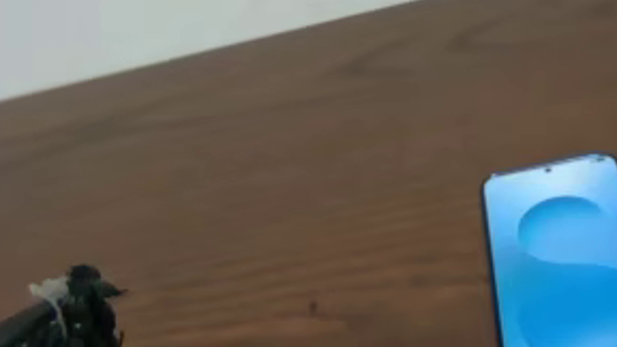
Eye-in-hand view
> What's the camera-distance offset of the surface at [286, 48] beyond the surface at [301, 341]?
25.8 cm.
> what's the real distance the surface at [258, 22] to the surface at [350, 253]
30.5 cm.
> Depth of the surface at [350, 253] from the viewer?
37.1 cm.
> Say the depth of the surface at [446, 67].
49.0 cm.
